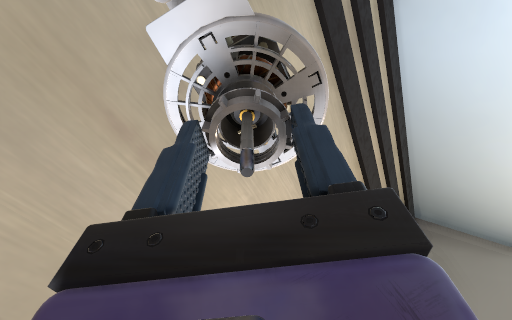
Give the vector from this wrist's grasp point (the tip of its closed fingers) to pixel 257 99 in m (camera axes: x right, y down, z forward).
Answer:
(0.007, -0.015, -0.021)

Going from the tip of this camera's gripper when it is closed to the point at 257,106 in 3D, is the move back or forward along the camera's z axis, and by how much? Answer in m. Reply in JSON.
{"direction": "back", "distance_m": 0.019}

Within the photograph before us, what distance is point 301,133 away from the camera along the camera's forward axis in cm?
11.4

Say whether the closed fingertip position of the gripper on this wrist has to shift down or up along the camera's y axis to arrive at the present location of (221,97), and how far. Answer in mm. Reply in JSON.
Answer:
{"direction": "up", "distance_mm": 18}

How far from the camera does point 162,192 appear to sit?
95mm

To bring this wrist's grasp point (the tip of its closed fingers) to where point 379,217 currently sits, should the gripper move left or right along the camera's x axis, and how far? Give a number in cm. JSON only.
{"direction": "right", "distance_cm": 3.7}

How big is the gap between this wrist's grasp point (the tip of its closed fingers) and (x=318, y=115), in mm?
64

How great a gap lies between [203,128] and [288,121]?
5.5cm

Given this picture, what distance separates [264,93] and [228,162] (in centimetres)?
5.2

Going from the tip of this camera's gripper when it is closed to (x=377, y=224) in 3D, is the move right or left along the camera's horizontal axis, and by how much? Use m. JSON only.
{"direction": "right", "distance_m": 0.036}

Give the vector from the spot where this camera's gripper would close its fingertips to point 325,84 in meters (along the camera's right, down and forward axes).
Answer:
(0.056, -0.035, 0.013)

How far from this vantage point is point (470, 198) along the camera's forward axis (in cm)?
114.7

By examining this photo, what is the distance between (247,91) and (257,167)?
0.052m

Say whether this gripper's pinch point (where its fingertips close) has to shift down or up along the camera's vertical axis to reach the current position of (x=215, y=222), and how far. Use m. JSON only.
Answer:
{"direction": "down", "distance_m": 0.037}

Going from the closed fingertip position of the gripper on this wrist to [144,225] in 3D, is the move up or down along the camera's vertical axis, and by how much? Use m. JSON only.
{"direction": "down", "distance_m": 0.039}

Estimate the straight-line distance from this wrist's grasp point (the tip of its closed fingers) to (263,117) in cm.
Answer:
3.7

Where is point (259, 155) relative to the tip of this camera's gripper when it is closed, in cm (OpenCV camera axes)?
(0.8, 1.6, 1.3)

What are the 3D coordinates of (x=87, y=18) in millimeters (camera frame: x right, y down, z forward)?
(-219, -183, 297)

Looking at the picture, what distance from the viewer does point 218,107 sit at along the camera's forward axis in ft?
0.472

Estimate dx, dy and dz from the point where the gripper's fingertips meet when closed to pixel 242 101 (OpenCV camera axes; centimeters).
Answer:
(-0.2, -1.5, -1.9)
